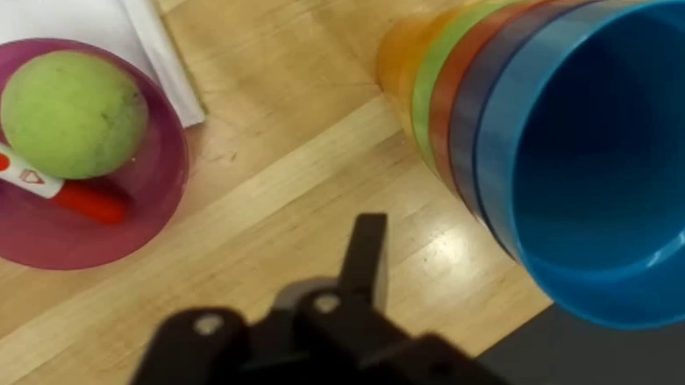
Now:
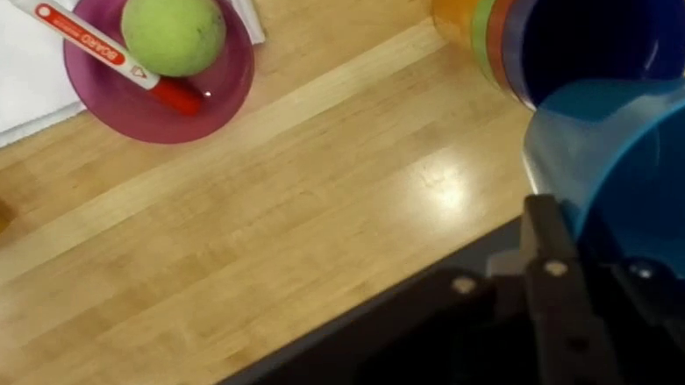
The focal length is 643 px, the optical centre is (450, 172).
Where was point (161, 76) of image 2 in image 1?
[64, 180]
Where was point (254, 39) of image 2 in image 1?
[188, 120]
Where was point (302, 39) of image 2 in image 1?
[254, 112]
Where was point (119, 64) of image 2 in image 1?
[2, 169]
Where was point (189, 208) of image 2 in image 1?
[123, 342]
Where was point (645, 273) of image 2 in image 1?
on the gripper
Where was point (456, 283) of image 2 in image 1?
on the gripper
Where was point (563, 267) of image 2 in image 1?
on the gripper
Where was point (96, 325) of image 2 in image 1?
out of view
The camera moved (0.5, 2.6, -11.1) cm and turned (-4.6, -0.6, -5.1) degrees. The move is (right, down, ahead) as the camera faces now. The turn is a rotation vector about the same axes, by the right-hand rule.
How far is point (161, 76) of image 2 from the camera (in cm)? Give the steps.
Same point in image 1: (64, 180)
Lens distortion: small
Without the rotation = (64, 180) rotated by (4.6, 0.6, 5.1) degrees = (75, 94)
Parallax in x = 75 - 161 = -86 px
Pixels from centre = 75 - 450 = -375 px
Depth = (focal length · move right - pixels from centre · move ahead) / parallax = (643 · 0.5 - (-375) · (-11.1)) / (-86) = (321.5 - 4162.5) / (-86) = -3841 / (-86) = 44.7 cm
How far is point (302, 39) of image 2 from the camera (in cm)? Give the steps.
Same point in image 1: (254, 112)
Lens distortion: small
Without the rotation = (254, 112) rotated by (4.6, 0.6, 5.1) degrees = (268, 43)
Parallax in x = 268 - 302 = -34 px
Pixels from centre = 268 - 450 = -182 px
Depth = (focal length · move right - pixels from centre · move ahead) / parallax = (643 · 0.5 - (-182) · (-11.1)) / (-34) = (321.5 - 2020.2) / (-34) = -1698.7 / (-34) = 50.0 cm
